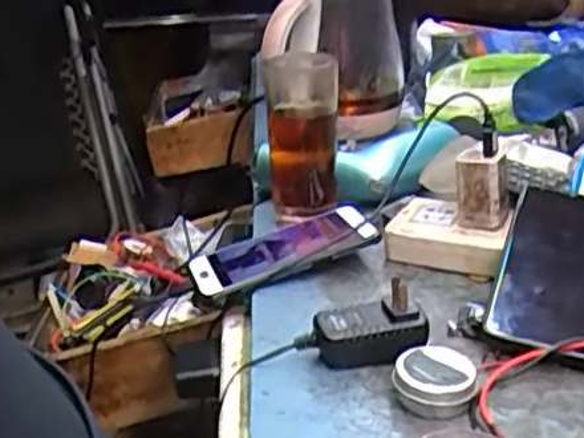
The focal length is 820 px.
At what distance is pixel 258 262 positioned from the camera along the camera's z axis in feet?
2.20

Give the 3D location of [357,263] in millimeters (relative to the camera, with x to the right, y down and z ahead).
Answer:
(55, 37, 687)

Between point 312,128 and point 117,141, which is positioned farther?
point 117,141

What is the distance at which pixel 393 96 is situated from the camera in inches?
39.28

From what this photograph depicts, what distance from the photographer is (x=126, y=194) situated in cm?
204.5

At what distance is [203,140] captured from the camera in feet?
5.05

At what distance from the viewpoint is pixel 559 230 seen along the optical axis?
61.9cm

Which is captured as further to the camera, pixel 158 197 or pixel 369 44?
pixel 158 197

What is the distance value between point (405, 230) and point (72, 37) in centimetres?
158.6

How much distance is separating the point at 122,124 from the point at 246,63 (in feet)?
1.95

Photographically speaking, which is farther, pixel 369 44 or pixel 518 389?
pixel 369 44

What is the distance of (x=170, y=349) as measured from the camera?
0.81m

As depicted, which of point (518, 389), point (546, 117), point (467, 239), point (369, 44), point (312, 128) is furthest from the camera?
point (369, 44)

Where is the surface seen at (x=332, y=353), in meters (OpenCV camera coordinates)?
(0.027, 0.089, 0.544)

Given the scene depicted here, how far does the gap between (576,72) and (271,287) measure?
0.41 m

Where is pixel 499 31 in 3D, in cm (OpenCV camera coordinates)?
(27.1, -24.5, 107.0)

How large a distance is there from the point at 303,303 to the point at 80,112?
1.56 metres

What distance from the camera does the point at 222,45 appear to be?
166.9 centimetres

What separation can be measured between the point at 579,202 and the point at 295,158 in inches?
10.35

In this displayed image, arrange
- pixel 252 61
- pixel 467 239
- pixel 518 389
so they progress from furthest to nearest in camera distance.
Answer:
pixel 252 61 > pixel 467 239 > pixel 518 389

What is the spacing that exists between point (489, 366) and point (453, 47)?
63.9 cm

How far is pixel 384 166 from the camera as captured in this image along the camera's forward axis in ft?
2.58

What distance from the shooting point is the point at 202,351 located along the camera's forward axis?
650 millimetres
